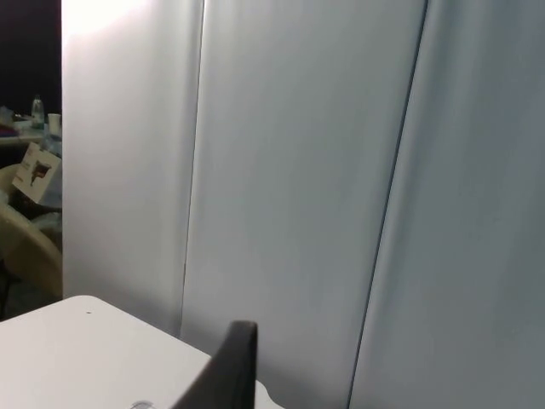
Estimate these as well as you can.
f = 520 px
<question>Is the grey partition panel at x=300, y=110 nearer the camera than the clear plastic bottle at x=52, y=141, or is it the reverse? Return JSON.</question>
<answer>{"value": "grey partition panel"}</answer>
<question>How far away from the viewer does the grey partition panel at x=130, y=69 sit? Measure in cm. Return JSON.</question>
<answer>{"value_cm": 102.0}</answer>
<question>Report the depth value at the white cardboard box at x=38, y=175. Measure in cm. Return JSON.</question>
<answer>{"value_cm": 203.7}</answer>
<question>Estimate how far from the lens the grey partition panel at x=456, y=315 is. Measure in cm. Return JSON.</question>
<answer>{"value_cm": 73.2}</answer>
